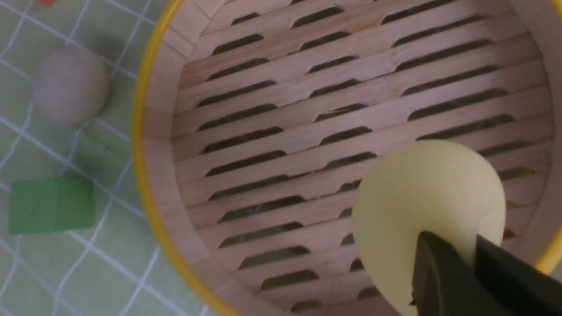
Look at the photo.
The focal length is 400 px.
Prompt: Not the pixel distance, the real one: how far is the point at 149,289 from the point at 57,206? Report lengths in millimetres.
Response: They're about 85 mm apart.

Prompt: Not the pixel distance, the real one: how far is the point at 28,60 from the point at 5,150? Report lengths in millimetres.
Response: They're about 77 mm apart.

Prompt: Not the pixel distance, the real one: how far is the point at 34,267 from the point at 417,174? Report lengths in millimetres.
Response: They're about 311 mm apart.

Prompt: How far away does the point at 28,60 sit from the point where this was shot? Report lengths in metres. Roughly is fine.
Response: Around 0.33 m.

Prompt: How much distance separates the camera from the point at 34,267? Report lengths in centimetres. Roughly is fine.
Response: It's 31 cm away.

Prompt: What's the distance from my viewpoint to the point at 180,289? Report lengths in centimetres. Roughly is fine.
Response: Estimated at 28 cm.

